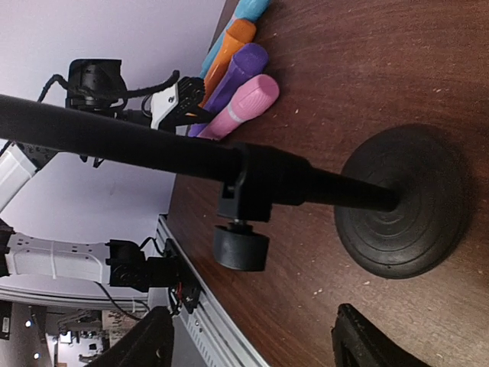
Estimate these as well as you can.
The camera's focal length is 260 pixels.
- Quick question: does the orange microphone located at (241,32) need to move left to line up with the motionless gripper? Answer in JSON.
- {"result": false}
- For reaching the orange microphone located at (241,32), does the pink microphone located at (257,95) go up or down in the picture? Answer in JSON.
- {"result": "up"}
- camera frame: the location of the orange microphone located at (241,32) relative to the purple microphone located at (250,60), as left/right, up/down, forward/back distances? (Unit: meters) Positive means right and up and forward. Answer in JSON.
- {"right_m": -0.013, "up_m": 0.074, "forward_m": 0.042}
